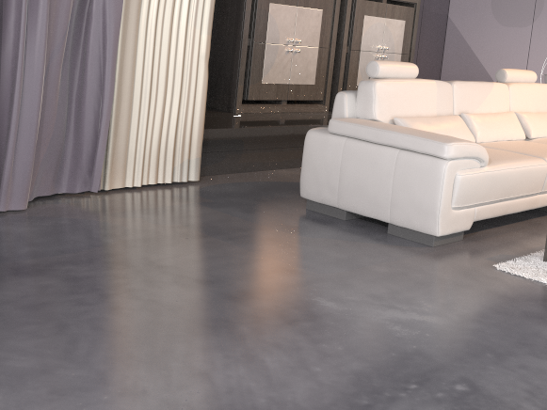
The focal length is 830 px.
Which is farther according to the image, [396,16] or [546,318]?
[396,16]

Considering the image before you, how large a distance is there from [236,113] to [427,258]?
8.86 feet

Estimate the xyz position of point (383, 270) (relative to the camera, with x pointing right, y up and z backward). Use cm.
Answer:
(48, -28, -365)

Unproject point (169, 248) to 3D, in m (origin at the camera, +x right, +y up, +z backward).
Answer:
(-0.44, -0.18, -3.68)

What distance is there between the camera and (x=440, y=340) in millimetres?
2885

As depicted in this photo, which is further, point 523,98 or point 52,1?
point 523,98

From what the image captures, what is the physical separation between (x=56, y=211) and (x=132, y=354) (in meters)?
1.73

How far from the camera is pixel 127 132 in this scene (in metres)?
4.63

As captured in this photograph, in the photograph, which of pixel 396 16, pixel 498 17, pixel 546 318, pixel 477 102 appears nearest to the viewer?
pixel 546 318

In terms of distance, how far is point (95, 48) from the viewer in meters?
4.21

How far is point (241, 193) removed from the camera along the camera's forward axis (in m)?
4.92

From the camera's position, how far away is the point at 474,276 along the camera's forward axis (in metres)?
3.67

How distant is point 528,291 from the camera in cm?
353

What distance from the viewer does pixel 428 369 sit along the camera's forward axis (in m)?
2.64

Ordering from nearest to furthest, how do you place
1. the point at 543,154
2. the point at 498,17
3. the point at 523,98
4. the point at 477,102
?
the point at 543,154 → the point at 477,102 → the point at 523,98 → the point at 498,17

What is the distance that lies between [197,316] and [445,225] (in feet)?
5.35

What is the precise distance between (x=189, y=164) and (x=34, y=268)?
6.14ft

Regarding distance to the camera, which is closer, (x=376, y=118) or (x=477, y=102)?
(x=376, y=118)

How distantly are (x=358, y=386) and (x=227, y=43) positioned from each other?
4.17 m

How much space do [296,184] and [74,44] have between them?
5.65 feet

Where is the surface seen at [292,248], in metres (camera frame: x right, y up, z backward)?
(0.09, -0.20, -3.85)

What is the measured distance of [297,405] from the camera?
2.33 metres

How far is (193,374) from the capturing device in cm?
246
